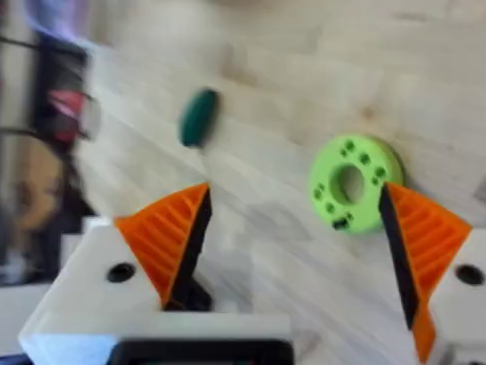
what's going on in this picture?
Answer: a gripper with orange and black fingers is held over a pale wooden surface with a couple of green objects on it.
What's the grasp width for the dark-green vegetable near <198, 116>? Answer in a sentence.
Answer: The dark-green vegetable near <198, 116> is roughly 0.042 meters across.
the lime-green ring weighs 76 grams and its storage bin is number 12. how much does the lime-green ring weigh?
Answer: the lime-green ring weighs 76 grams.
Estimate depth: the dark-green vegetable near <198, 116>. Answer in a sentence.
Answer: From the viewpoint of this photo, the dark-green vegetable near <198, 116> is 0.490 meters away.
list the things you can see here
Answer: a lime-green ring with holes, a dark green oblong object, a pale wood surface, orange gripper fingers with white mounts, and some blurry clutter on the left.
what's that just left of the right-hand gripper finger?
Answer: a lime-green ring with small holes
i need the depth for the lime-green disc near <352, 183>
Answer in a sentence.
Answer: From the viewpoint of this photo, the lime-green disc near <352, 183> is 0.346 meters away.
